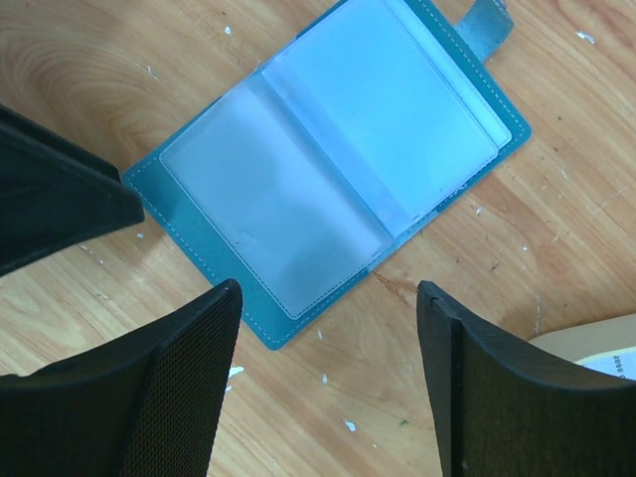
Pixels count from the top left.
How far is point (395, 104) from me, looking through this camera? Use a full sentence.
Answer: The camera sees point (395, 104) at a depth of 0.198 metres.
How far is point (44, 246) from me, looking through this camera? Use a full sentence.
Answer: The camera sees point (44, 246) at a depth of 0.153 metres.
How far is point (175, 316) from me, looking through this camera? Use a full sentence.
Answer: The camera sees point (175, 316) at a depth of 0.110 metres.
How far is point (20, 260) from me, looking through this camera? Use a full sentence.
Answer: The camera sees point (20, 260) at a depth of 0.147 metres.
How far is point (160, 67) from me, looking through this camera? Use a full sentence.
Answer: The camera sees point (160, 67) at a depth of 0.199 metres.
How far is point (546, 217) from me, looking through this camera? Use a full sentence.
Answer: The camera sees point (546, 217) at a depth of 0.199 metres.
